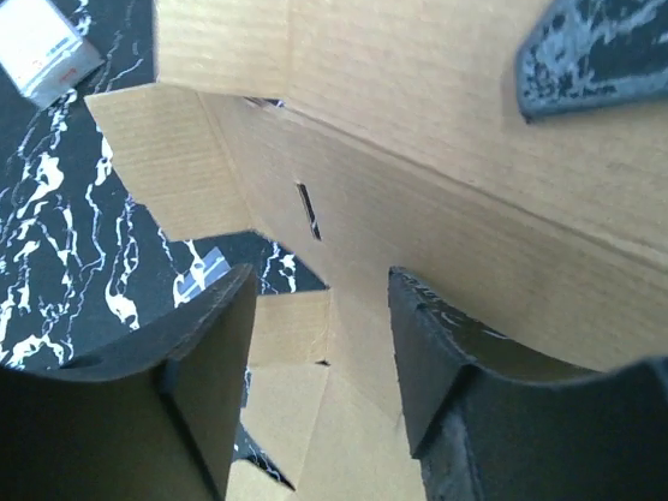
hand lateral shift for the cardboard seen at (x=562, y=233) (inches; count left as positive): -1.8
